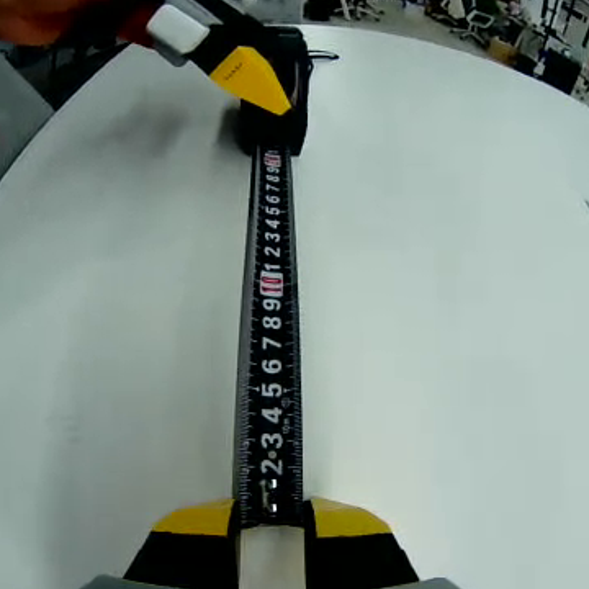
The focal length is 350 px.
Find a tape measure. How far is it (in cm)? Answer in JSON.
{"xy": [270, 491], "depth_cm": 11.2}
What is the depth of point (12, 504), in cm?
12.4
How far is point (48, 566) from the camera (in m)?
0.112
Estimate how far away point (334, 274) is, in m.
0.172
